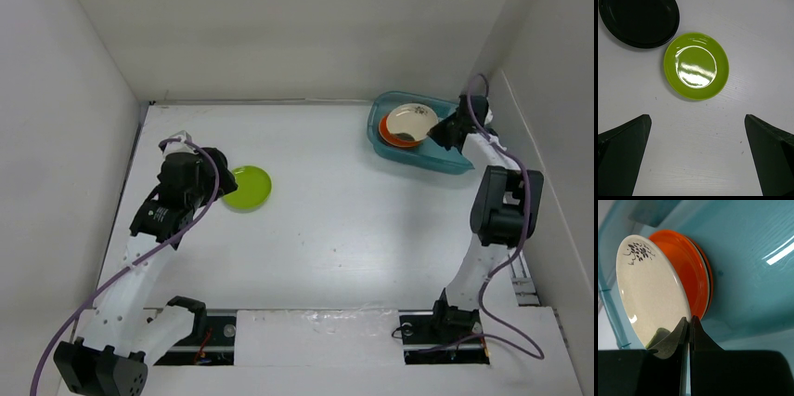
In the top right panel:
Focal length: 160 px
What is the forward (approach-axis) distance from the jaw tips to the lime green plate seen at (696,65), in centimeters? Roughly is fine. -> 21 centimeters.
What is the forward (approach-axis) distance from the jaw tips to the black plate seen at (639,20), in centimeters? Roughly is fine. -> 25 centimeters.
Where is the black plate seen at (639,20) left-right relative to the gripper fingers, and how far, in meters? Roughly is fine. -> Left: 0.12 meters.
